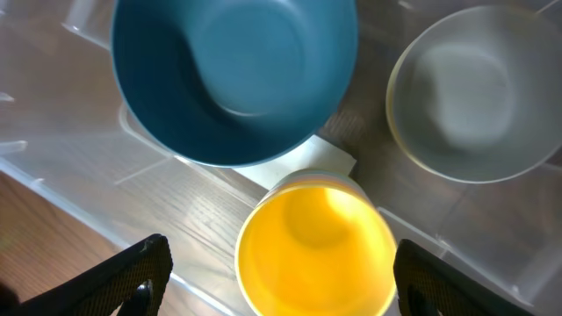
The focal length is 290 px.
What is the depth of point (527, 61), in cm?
20.6
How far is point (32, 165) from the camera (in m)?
0.332
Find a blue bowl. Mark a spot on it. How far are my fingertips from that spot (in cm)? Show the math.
Where the fingertips would meet: pixel (277, 261), depth ≈ 9.5 cm
Blue bowl: pixel (233, 67), depth ≈ 25.1 cm
Forward = object depth - fingertip depth = 25.1 - 9.5 = 15.6 cm
Right of the fingertips ≈ -4.0 cm
Down from the fingertips ≈ -11.4 cm
Straight-line distance = √(forward² + right² + down²) = √(15.6² + (-4.0)² + (-11.4)²) = 19.7 cm
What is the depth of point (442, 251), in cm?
27.7
